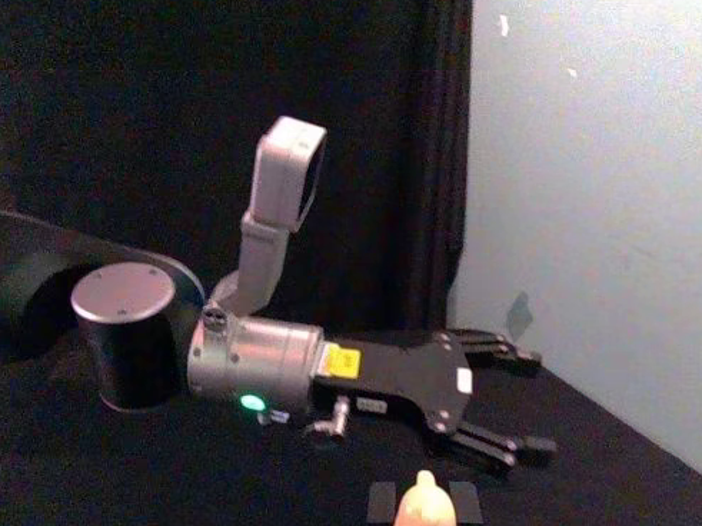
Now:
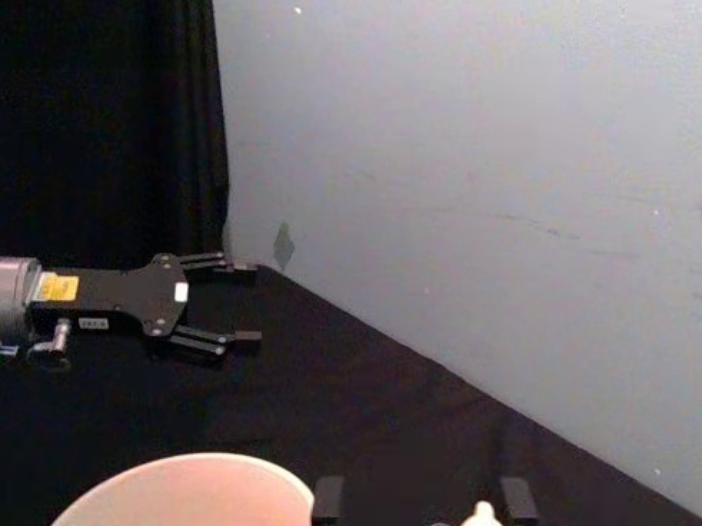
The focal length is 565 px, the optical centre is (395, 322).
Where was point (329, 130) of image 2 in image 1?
[597, 199]
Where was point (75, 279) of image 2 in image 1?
[357, 353]
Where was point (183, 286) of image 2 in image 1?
[466, 374]
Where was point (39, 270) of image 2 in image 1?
[323, 340]
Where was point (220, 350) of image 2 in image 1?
[510, 460]
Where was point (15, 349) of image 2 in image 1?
[285, 416]
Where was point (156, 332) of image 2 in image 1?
[440, 427]
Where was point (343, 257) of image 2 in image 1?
[597, 340]
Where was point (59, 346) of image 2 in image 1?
[339, 429]
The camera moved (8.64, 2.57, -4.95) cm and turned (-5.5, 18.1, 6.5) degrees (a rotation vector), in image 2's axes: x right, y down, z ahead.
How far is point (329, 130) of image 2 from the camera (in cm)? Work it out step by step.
In image 1: (597, 199)
Lens distortion: small
Without the rotation = (597, 199) rotated by (5.5, -18.1, -6.5) degrees = (396, 137)
Shift in x = 396 - 329 = 67 px
Pixels from centre = 396 - 395 = 1 px
Depth = (focal length × move right - pixels from centre × move ahead) / shift = (565 × 8.64 - 1 × (-4.95)) / 67 = (4881.6 - (-4.95)) / 67 = 4886.55 / 67 = 72.9 cm
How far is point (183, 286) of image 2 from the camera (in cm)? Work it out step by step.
In image 1: (466, 374)
Lens distortion: small
Without the rotation = (466, 374) rotated by (5.5, -18.1, -6.5) degrees = (289, 321)
Shift in x = 289 - 183 = 106 px
Pixels from centre = 289 - 395 = -106 px
Depth = (focal length × move right - pixels from centre × move ahead) / shift = (565 × 8.64 - (-106) × (-4.95)) / 106 = (4881.6 - 524.7) / 106 = 4356.9 / 106 = 41.1 cm
